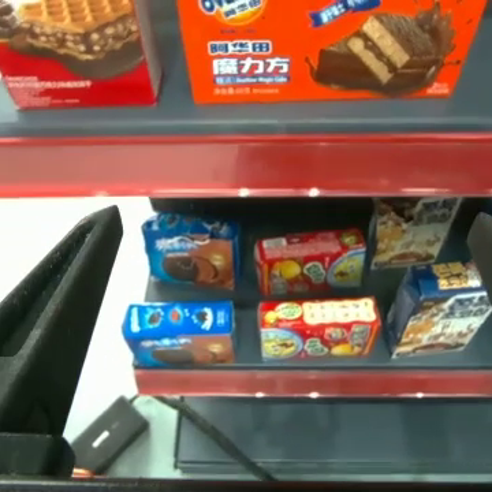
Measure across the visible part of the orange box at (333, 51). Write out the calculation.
Physical size ≈ 16.2 cm
Edge pixels: (186, 51), (466, 51)
Size in pixels = 466 - 186 = 280 px
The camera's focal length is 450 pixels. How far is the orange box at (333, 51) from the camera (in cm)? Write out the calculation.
Depth = focal length · physical size / size in pixels = 450 · 16.2 / 280 = 26.0 cm
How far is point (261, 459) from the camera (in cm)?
93.9
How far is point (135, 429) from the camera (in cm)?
98.7
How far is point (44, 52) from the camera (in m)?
0.25
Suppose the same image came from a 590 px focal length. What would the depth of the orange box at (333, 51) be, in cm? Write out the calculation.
Depth = focal length · physical size / size in pixels = 590 · 16.2 / 280 = 34.1 cm
